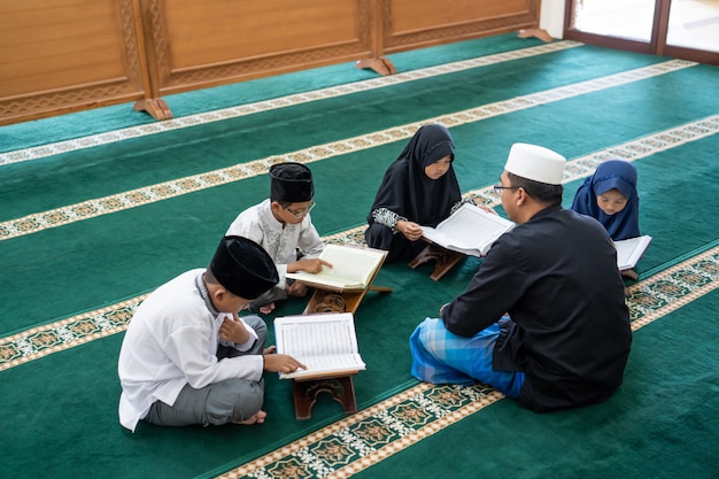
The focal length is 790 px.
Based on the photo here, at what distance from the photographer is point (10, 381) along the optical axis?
2.84 metres

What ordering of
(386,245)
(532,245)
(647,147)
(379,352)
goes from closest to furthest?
(532,245), (379,352), (386,245), (647,147)

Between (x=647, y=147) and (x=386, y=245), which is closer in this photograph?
(x=386, y=245)

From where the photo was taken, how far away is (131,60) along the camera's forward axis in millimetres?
5602

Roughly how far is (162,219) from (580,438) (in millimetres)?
2497

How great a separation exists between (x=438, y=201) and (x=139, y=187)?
6.13ft

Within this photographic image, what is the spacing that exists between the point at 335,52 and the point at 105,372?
4.26 metres

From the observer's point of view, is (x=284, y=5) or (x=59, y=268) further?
(x=284, y=5)

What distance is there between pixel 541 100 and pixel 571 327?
3.84 m

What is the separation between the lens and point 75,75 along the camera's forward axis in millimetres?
5414

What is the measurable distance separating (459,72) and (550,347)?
4.61m

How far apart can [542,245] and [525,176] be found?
244 millimetres

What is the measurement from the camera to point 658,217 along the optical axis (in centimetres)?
405

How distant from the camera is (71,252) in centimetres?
383

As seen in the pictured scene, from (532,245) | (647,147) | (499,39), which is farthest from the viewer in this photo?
(499,39)

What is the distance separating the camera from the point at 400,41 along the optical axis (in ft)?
22.6

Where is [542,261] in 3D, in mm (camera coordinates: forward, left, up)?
(2414, -557, -66)

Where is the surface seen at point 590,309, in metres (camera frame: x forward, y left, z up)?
(2.43, -0.71, -0.21)

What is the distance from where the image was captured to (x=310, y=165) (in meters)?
4.83

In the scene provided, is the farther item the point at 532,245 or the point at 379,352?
the point at 379,352

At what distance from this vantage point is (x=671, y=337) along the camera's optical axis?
3029 mm

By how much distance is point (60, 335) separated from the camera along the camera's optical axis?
3125 mm

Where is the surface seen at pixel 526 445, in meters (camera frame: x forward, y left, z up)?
(2.46, -0.52, -0.64)
